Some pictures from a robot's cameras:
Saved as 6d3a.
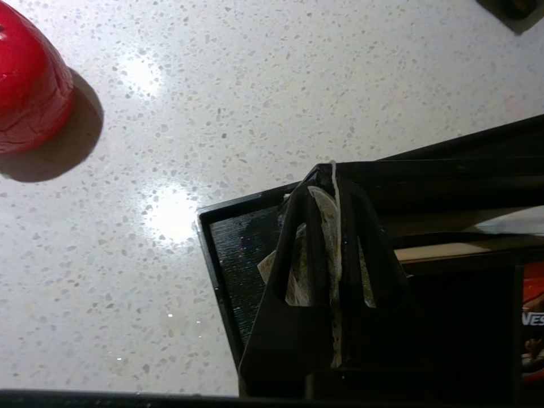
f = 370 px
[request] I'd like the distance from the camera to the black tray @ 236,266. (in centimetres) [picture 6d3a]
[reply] 21.5
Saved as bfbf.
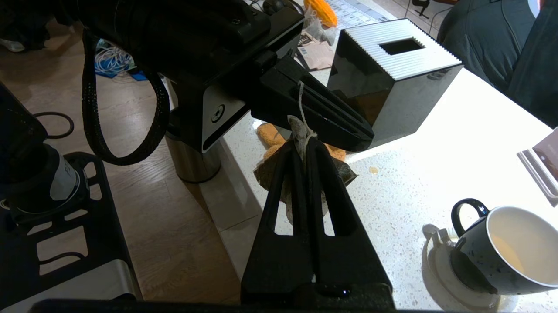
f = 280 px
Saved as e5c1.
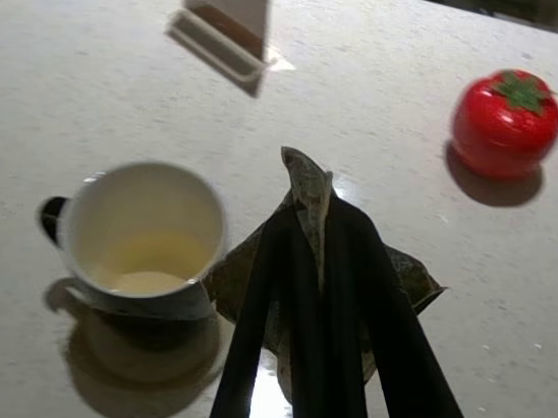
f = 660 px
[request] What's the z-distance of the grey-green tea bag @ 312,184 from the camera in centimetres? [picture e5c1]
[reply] 12.1
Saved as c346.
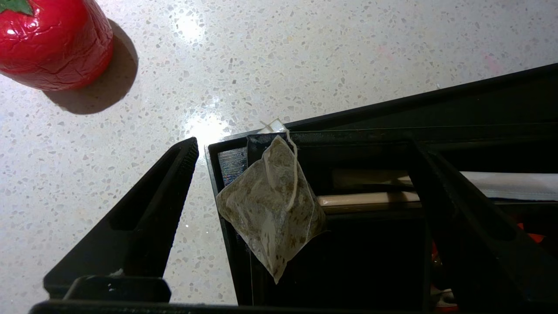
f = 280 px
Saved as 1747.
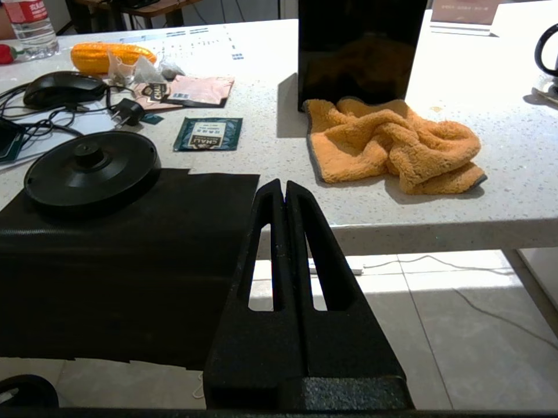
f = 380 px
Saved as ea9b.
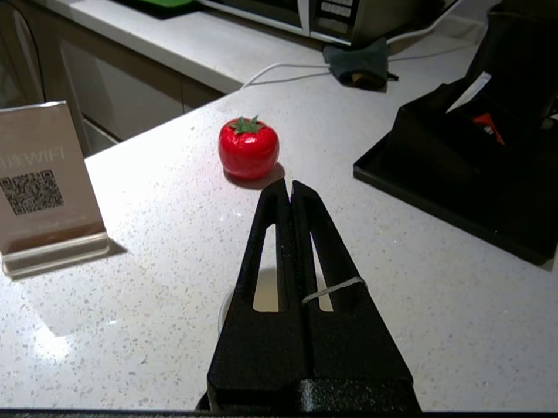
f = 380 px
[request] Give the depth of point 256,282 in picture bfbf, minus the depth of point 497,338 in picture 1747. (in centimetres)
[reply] -113.0
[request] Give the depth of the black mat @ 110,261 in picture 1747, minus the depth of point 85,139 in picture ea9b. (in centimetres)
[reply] -103.5
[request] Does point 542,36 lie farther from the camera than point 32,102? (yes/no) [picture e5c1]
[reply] Yes.
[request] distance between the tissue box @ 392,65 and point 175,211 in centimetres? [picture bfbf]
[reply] 116.4
